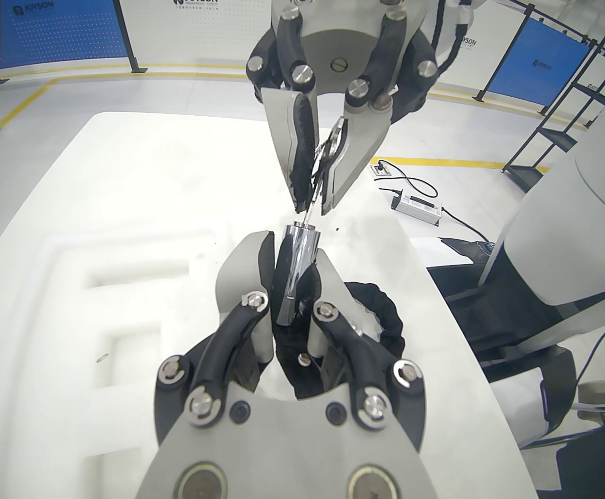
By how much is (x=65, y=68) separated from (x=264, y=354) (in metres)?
3.702

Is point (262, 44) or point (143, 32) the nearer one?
point (262, 44)

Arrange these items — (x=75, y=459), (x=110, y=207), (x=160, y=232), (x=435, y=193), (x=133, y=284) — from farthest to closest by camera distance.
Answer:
(x=435, y=193) → (x=110, y=207) → (x=160, y=232) → (x=133, y=284) → (x=75, y=459)

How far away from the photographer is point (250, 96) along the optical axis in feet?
6.955

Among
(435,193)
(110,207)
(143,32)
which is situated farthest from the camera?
(143,32)

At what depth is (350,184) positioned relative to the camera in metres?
0.101

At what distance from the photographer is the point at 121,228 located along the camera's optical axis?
295 millimetres

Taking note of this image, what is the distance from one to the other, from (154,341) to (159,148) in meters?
0.382

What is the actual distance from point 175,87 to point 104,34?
924 millimetres

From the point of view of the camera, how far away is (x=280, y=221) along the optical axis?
1.180 ft

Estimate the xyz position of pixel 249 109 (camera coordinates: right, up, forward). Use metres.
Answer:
(-0.353, 1.262, 1.941)

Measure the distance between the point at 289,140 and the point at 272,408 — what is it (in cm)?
9.7

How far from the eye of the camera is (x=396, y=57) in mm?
89

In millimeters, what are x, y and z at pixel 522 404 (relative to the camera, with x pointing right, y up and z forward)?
(518, -333, 447)

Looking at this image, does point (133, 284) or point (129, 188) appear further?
point (129, 188)

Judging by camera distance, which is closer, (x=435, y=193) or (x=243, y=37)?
(x=435, y=193)

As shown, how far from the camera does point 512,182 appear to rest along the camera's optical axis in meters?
1.822

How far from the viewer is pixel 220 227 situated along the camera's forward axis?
28.6 centimetres

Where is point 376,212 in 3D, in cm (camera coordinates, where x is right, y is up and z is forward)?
(16.0, 7.6, 41.3)

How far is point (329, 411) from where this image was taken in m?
0.059

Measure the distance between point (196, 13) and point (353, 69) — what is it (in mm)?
3060

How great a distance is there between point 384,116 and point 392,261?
285 millimetres

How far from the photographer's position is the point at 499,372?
0.528 m
